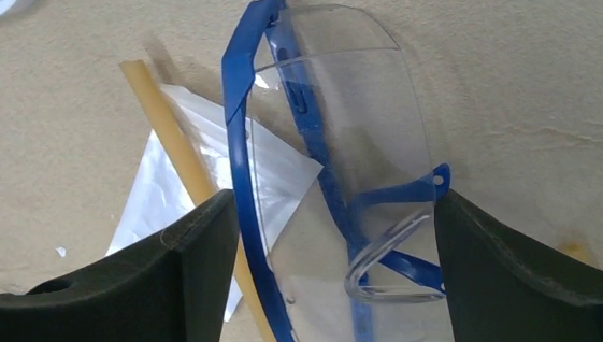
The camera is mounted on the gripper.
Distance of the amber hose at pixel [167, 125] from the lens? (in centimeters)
17cm.
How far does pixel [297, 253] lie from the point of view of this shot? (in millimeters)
Its depth is about 186mm.
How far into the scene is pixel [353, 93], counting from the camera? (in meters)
About 0.15m from the camera.
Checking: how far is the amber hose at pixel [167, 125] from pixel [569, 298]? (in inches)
Roughly 5in.
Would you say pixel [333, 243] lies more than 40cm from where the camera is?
no
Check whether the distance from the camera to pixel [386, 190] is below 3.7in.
no
